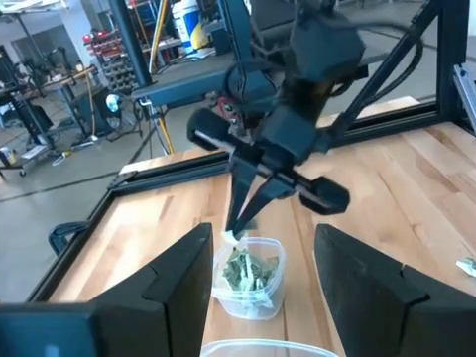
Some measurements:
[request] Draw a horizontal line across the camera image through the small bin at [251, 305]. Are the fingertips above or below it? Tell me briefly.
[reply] In the camera image, the fingertips are above the small bin at [251, 305].
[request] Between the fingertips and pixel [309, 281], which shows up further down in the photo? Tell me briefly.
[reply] In the photo, pixel [309, 281] appears further down.
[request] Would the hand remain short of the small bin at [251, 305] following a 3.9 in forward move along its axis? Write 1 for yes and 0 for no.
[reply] 1
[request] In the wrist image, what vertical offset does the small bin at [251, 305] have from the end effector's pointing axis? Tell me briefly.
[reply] Offset is 7.4 in down.
